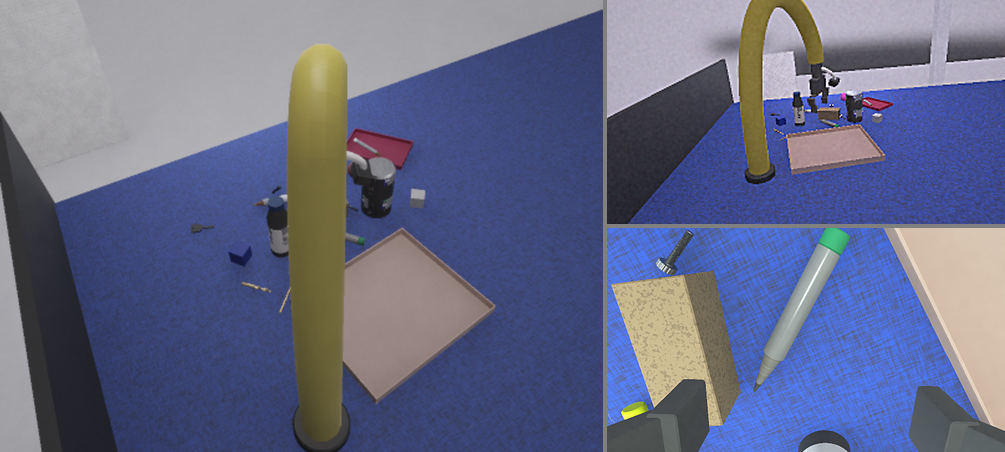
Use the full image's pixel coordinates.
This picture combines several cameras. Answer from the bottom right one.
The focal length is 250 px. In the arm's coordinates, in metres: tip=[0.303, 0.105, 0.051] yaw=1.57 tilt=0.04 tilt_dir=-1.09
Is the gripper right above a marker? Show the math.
Marker: pixel (802, 299)
Where the gripper would land: (811, 348)
Offset right in the picture ≈ -0.008 m
Offset up in the picture ≈ 0.037 m
Picture right, in the arm's axes = (cos(yaw), sin(yaw)) = (cos(1.57), sin(1.57)) = (0.001, 1.000)
Picture up, in the arm's axes = (-sin(yaw), cos(yaw)) = (-1.000, 0.001)
Move = offset right × picture right + offset up × picture up = -0.008 × (0.001, 1.000) + 0.037 × (-1.000, 0.001) = (-0.037, -0.008) m
Goal = tip + move = (0.303, 0.105) + (-0.037, -0.008) = (0.266, 0.097) m
Distance to move = √((-0.037)² + (-0.008)²) = 0.038 m
Lined up (within 0.02 m)? 0.038 ≥ 0.02, so no
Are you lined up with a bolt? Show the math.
Bolt: pixel (674, 255)
Where the gripper would land: (811, 348)
Offset right in the picture ≈ -0.089 m
Offset up in the picture ≈ 0.060 m
Picture right, in the arm's axes = (cos(yaw), sin(yaw)) = (cos(1.57), sin(1.57)) = (0.001, 1.000)
Picture up, in the arm's axes = (-sin(yaw), cos(yaw)) = (-1.000, 0.001)
Move = offset right × picture right + offset up × picture up = -0.089 × (0.001, 1.000) + 0.060 × (-1.000, 0.001) = (-0.060, -0.089) m
Goal = tip + move = (0.303, 0.105) + (-0.060, -0.089) = (0.243, 0.016) m
Distance to move = √((-0.060)² + (-0.089)²) = 0.107 m
Lined up (within 0.02 m)? 0.107 ≥ 0.02, so no
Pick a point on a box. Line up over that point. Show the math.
Box: pixel (681, 337)
Where the gripper would land: (811, 348)
Offset right in the picture ≈ -0.072 m
Offset up in the picture ≈ 0.018 m
Picture right, in the arm's axes = (cos(yaw), sin(yaw)) = (cos(1.57), sin(1.57)) = (0.001, 1.000)
Picture up, in the arm's axes = (-sin(yaw), cos(yaw)) = (-1.000, 0.001)
Move = offset right × picture right + offset up × picture up = -0.072 × (0.001, 1.000) + 0.018 × (-1.000, 0.001) = (-0.018, -0.072) m
Goal = tip + move = (0.303, 0.105) + (-0.018, -0.072) = (0.285, 0.033) m
Distance to move = √((-0.018)² + (-0.072)²) = 0.074 m
Lined up before moving (within 0.02 m)? 0.074 ≥ 0.02, so no
